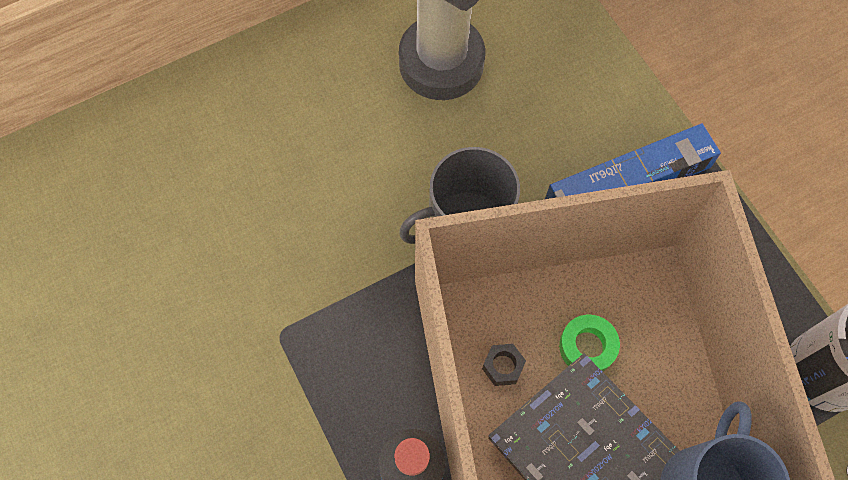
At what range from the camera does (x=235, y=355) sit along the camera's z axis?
0.934 metres

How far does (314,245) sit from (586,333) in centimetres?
31.2

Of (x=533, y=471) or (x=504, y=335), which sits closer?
(x=533, y=471)

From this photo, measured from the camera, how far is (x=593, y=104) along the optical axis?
1.052 metres

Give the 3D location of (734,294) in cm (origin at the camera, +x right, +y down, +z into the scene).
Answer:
(29.5, 5.2, 84.1)

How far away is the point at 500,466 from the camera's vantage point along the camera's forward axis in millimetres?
891

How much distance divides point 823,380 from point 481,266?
13.90 inches

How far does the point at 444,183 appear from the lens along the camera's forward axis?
0.954 m

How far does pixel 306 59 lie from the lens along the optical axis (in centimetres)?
107.0

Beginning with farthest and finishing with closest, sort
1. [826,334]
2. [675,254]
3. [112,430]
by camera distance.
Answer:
1. [675,254]
2. [112,430]
3. [826,334]

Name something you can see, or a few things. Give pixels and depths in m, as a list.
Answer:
- mug (728, 454): 0.820 m

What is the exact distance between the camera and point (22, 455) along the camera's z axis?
2.931 ft

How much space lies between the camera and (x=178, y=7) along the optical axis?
0.992 metres

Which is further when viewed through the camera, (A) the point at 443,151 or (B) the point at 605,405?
(A) the point at 443,151

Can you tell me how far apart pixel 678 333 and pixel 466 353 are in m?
0.228

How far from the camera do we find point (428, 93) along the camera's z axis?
3.403 feet

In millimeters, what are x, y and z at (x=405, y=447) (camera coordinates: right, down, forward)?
(-16, 179, 761)

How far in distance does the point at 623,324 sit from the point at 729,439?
0.697ft
